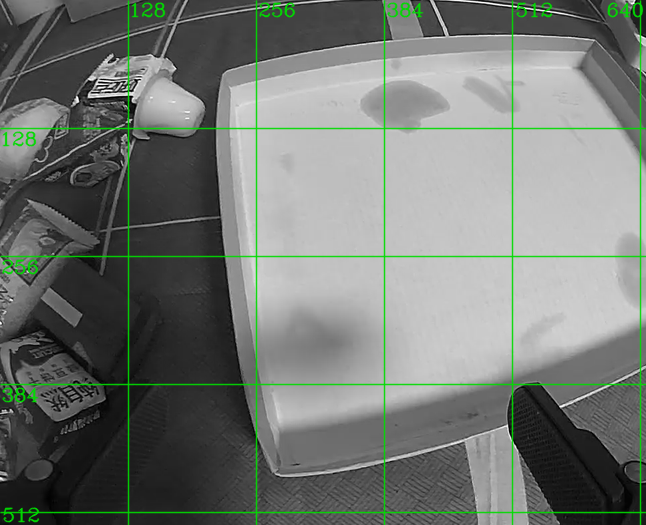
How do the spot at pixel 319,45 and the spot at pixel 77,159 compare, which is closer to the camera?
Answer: the spot at pixel 77,159
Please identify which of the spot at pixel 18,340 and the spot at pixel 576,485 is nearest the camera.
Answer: the spot at pixel 576,485
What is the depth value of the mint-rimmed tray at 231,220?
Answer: around 7.8 inches
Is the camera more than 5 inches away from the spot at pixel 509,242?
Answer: yes
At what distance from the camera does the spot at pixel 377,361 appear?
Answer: around 7.4 inches
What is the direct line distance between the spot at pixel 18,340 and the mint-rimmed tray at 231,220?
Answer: around 5.4 inches
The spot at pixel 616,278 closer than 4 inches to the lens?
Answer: no
